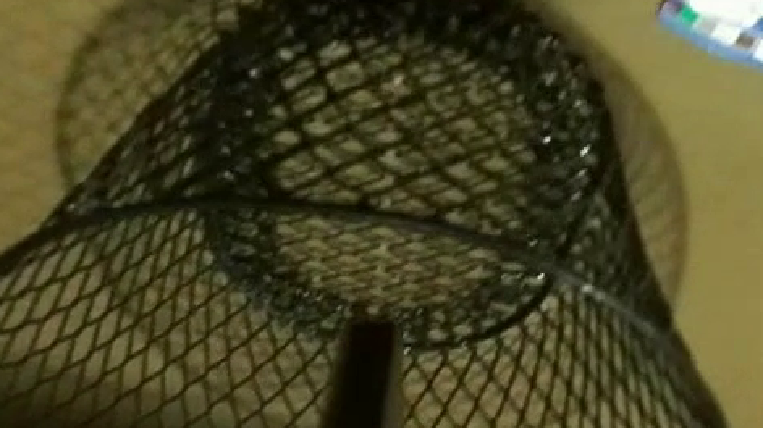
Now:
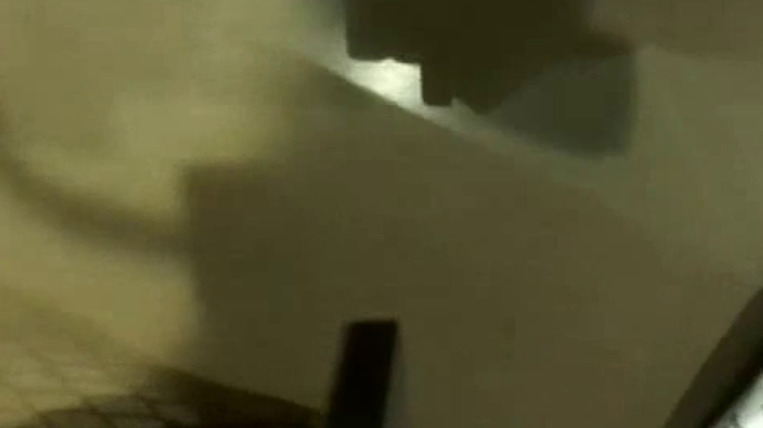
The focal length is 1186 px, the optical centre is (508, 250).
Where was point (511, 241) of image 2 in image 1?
out of view
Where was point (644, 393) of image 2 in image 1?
out of view
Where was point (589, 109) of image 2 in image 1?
out of view
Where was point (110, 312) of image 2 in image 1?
out of view
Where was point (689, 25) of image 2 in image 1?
out of view
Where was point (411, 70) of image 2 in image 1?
out of view
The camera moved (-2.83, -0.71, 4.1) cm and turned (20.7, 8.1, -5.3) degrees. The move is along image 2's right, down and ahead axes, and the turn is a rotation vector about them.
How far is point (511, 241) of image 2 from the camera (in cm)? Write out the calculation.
In image 1: out of view, so can't triangulate
Estimated depth: about 23.7 cm
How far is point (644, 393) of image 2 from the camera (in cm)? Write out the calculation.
In image 1: out of view, so can't triangulate
Estimated depth: about 25.1 cm
